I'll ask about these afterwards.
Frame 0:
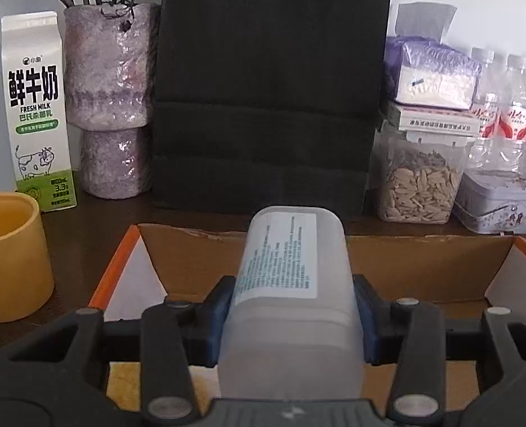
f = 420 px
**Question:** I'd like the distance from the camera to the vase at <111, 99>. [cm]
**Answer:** ~45.2 cm

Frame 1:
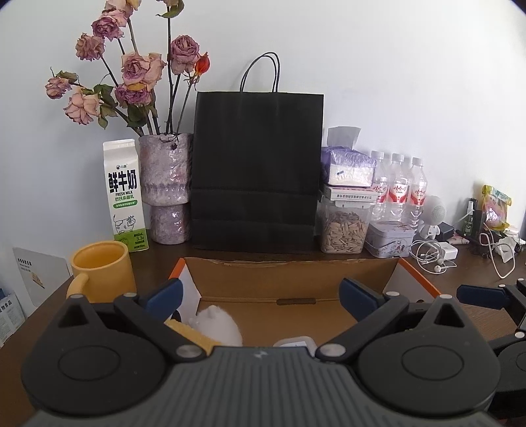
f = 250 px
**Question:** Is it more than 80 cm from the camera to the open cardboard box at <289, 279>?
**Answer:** no

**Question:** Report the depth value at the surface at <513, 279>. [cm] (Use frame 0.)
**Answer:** ~32.2 cm

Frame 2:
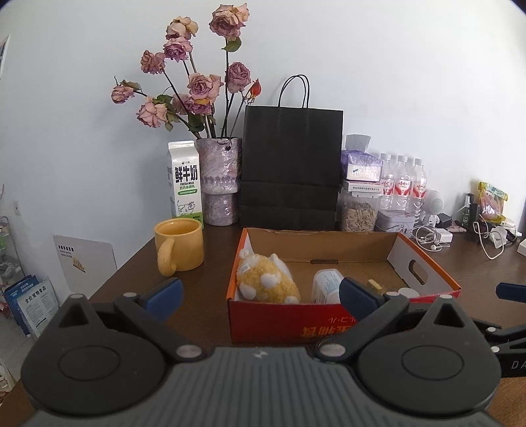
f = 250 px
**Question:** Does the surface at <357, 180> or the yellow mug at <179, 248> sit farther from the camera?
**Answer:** the surface at <357, 180>

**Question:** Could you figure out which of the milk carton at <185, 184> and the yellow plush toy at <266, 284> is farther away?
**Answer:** the milk carton

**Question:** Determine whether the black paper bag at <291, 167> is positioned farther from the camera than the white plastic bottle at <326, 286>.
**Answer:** yes

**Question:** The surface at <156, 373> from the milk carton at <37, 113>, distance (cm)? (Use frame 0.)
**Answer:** ~44.1 cm

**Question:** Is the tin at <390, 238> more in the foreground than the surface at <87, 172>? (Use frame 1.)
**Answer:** yes

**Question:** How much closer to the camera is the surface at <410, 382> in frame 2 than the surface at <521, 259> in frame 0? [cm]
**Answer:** 27.5 cm

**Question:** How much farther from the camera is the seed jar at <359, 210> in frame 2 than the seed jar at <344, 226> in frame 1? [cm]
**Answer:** 13.0 cm

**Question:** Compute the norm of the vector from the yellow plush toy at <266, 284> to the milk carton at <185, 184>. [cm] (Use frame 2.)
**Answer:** ~39.6 cm

